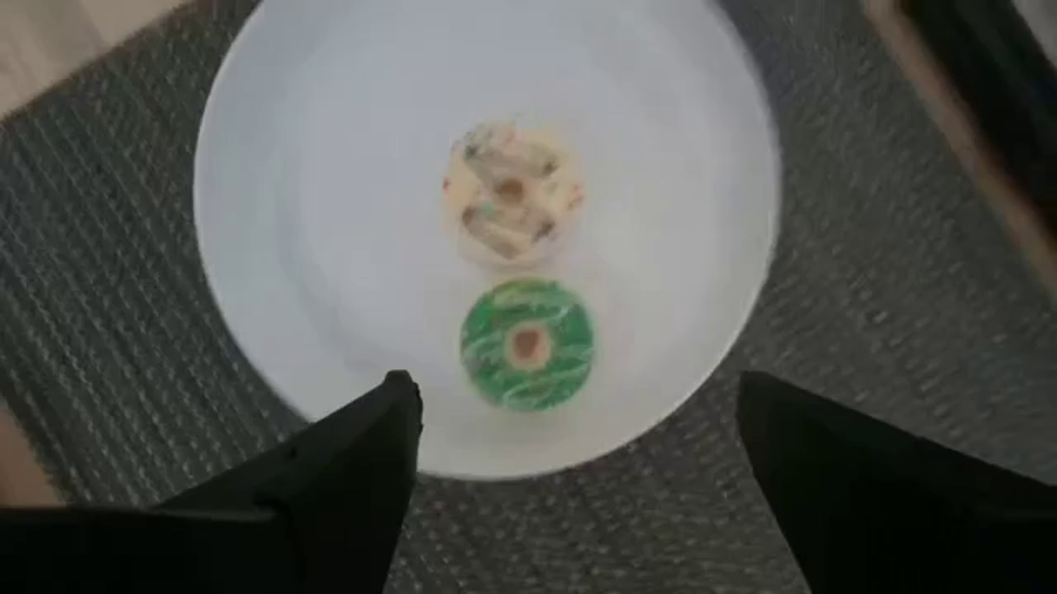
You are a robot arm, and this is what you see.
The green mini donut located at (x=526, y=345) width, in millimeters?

44 mm

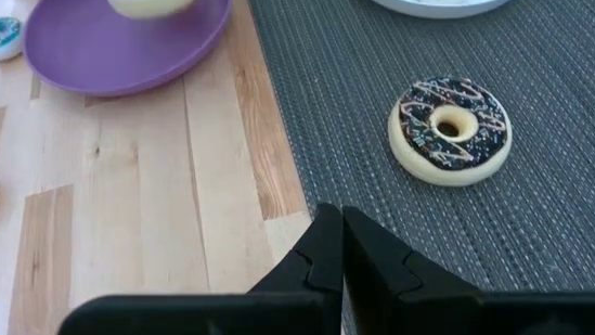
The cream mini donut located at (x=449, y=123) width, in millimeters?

80 mm

